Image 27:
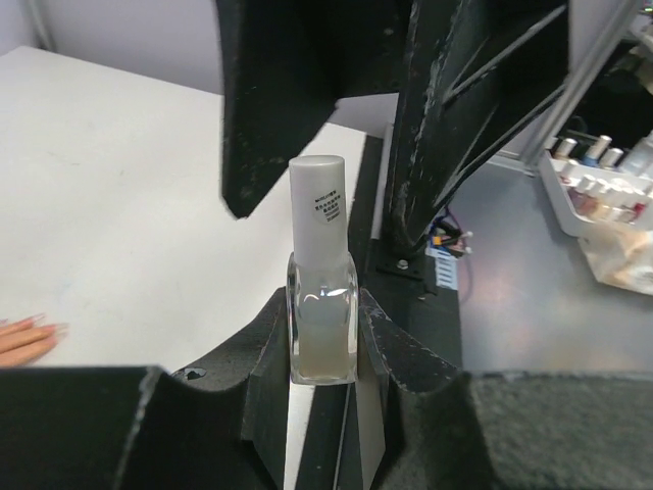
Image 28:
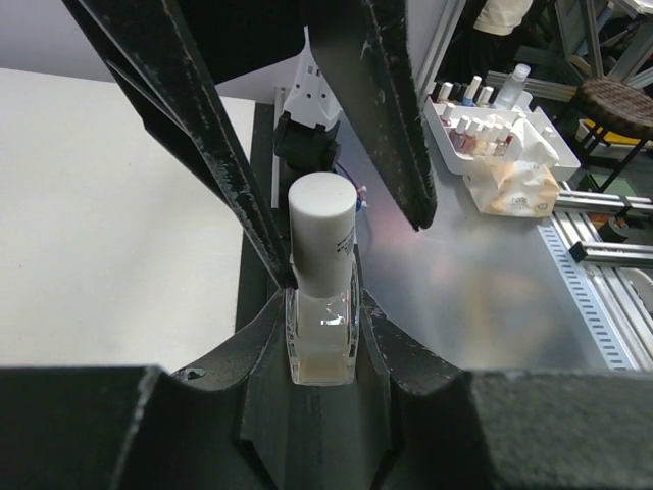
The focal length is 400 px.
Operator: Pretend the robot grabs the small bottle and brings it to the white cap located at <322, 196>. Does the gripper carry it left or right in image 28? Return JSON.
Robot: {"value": "left"}
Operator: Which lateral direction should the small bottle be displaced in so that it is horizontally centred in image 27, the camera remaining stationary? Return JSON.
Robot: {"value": "left"}
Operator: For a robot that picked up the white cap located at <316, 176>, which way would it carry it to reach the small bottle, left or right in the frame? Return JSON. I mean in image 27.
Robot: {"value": "right"}
